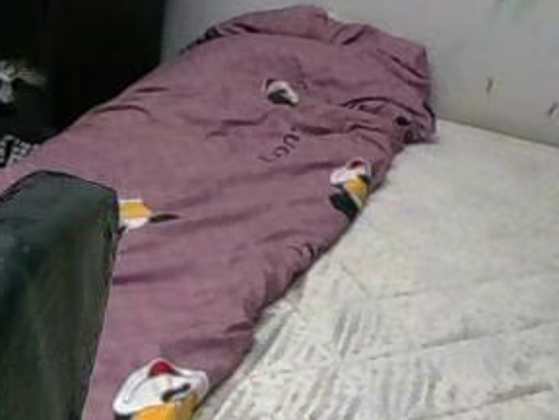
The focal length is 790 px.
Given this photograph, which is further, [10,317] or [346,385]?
[346,385]

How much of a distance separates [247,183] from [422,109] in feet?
1.33

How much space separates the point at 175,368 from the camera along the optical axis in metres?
0.69

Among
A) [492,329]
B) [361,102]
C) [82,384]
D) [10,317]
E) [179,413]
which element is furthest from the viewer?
[361,102]

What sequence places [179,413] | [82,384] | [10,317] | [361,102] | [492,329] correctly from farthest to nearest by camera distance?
[361,102] → [492,329] → [179,413] → [82,384] → [10,317]

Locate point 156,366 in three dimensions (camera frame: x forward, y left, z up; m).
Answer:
(0.683, 0.103, -0.131)

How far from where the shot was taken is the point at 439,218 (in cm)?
105.0

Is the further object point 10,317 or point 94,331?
point 94,331

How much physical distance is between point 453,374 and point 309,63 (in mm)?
687

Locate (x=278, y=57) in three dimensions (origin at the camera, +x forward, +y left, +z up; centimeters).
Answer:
(131.3, 0.1, 25.7)

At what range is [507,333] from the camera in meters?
0.83

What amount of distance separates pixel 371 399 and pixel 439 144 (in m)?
0.67

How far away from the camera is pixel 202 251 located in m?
0.85

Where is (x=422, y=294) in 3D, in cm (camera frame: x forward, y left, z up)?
(87.8, -15.9, -9.3)

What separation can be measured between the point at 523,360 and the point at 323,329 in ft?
0.66

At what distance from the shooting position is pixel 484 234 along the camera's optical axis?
3.365 ft

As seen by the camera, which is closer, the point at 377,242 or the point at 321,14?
the point at 377,242

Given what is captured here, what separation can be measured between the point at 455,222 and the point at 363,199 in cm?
12.5

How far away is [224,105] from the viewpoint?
3.895 feet

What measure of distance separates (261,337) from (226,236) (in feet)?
0.50

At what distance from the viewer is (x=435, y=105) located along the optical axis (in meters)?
1.42

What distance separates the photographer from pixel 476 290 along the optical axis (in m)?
0.90

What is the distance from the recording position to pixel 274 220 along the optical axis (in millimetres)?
935
